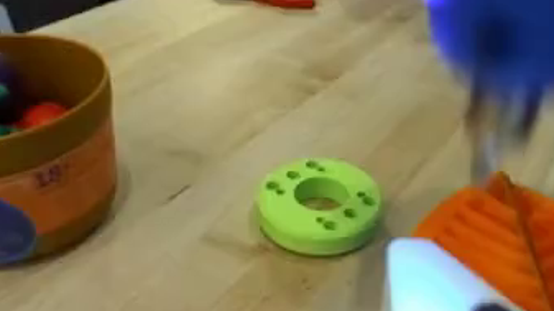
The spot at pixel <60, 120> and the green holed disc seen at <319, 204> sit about 7 in from each other.
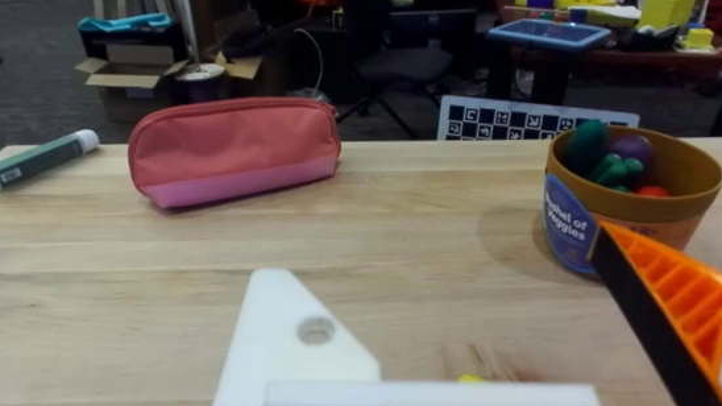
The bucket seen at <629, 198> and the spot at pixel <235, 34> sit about 133 in from each other.
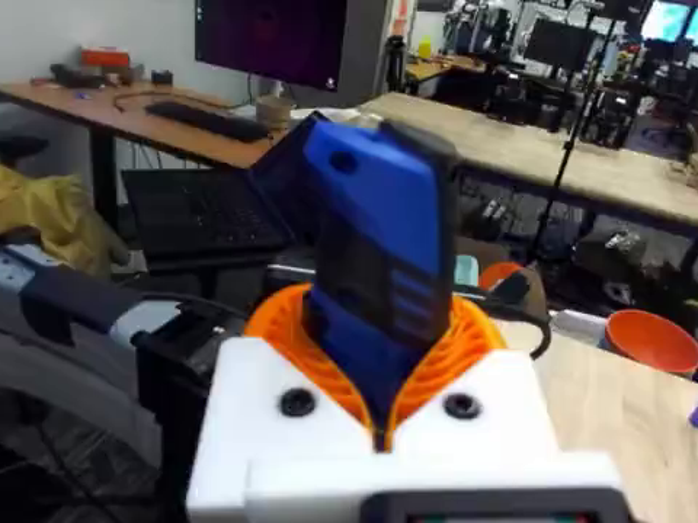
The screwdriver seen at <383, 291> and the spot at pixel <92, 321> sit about 11 in from each other.
